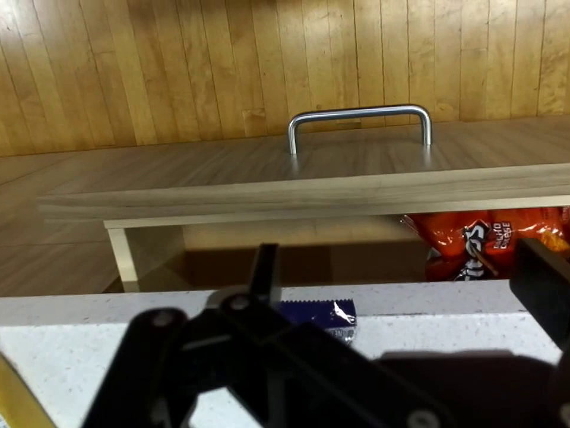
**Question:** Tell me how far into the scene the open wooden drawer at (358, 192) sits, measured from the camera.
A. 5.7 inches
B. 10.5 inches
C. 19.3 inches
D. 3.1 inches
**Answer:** B

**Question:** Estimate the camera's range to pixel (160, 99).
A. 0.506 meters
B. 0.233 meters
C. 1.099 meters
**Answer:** C

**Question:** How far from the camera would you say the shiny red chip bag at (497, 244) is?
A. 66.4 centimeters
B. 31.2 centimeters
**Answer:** B

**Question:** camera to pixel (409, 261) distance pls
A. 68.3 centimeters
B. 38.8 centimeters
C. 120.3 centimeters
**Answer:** B

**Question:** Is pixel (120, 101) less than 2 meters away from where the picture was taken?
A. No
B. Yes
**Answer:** B

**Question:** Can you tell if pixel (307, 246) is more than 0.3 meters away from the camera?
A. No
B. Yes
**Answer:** B

